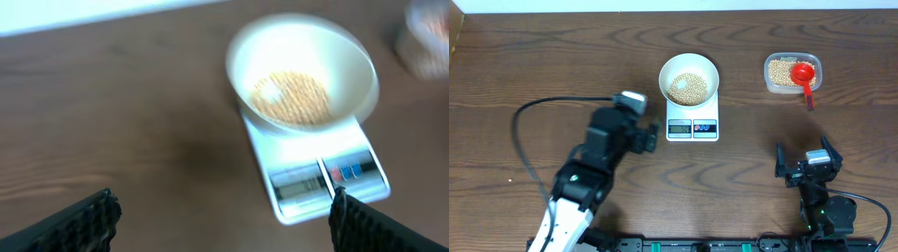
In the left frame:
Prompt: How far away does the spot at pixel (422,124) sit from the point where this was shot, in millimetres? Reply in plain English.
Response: The spot at pixel (422,124) sits about 345 mm away.

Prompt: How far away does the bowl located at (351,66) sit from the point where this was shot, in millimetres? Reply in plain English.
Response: The bowl located at (351,66) sits about 294 mm away.

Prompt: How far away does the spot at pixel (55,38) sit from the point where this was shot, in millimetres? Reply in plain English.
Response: The spot at pixel (55,38) sits about 443 mm away.

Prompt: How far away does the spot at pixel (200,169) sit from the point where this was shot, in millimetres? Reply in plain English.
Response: The spot at pixel (200,169) sits about 313 mm away.

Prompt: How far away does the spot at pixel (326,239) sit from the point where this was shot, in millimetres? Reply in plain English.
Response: The spot at pixel (326,239) sits about 272 mm away.

